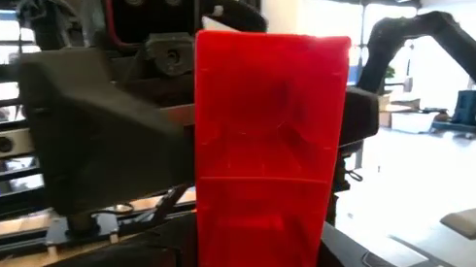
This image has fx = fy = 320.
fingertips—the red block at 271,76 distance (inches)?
Roughly 2 inches.
